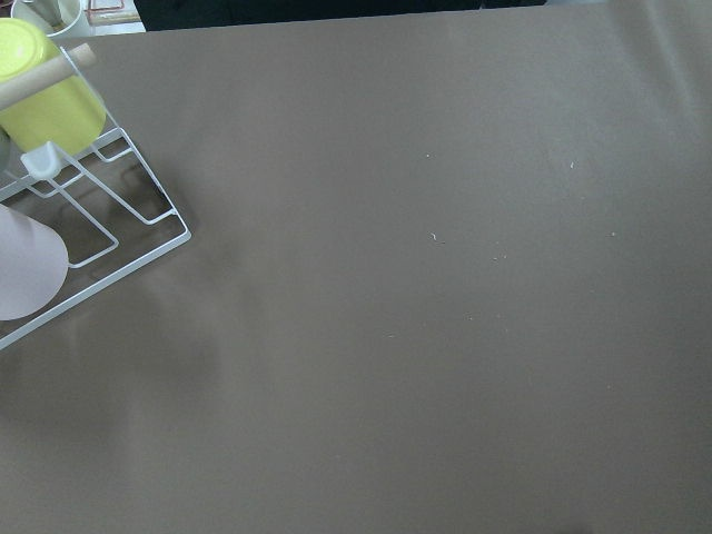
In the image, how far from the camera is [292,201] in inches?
19.32

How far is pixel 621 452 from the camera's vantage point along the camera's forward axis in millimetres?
436

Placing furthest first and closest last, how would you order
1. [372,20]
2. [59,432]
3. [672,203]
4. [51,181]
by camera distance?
[372,20] > [672,203] > [59,432] > [51,181]

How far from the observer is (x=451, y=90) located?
0.541 meters

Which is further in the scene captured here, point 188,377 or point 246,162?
point 246,162

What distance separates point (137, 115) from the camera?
1.672 ft

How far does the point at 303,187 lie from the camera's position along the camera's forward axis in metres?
0.496

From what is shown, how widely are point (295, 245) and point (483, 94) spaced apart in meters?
0.257

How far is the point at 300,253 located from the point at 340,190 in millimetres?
74

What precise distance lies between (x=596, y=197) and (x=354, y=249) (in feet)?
0.813

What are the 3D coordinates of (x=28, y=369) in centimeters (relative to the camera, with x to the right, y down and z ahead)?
(-27.3, 8.3, 42.9)

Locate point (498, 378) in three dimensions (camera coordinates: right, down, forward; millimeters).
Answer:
(124, 95, 450)

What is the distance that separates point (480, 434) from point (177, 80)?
0.446 m

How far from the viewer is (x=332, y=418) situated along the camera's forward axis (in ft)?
1.414

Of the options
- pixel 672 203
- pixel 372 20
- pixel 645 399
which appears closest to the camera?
pixel 645 399

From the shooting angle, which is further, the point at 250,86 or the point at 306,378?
the point at 250,86

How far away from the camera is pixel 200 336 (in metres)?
0.446

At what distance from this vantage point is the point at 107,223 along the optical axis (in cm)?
47.2

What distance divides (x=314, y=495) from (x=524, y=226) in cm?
30.7

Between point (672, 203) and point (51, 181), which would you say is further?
point (672, 203)

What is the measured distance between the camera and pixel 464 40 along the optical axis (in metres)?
0.563

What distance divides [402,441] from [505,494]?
93mm

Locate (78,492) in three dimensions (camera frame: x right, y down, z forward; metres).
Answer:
(-0.217, 0.174, 0.402)
